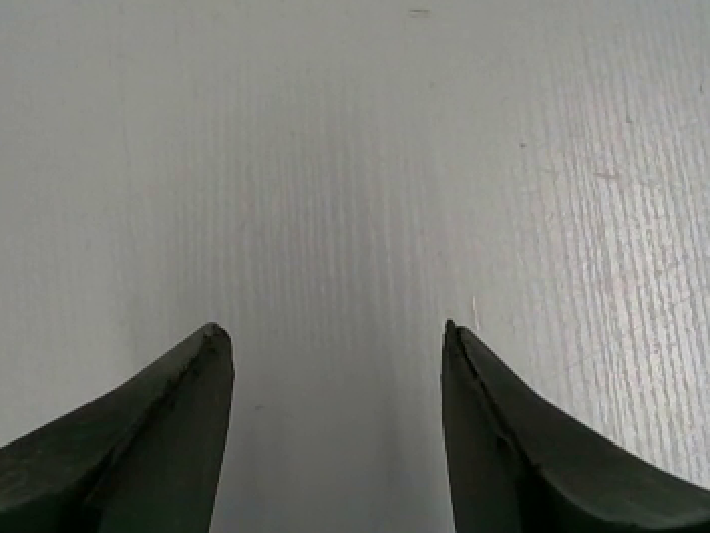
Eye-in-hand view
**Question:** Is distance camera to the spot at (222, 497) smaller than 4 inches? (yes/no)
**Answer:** no

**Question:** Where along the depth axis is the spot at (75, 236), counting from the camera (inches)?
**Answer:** approximately 11.1 inches

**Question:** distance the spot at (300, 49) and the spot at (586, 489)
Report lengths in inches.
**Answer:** approximately 8.9 inches

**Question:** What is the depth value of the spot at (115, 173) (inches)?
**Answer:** approximately 11.1 inches

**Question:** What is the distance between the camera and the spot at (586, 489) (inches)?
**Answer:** approximately 3.0 inches

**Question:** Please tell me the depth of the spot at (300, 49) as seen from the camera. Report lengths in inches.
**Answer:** approximately 10.8 inches

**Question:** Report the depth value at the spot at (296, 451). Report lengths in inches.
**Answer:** approximately 10.3 inches

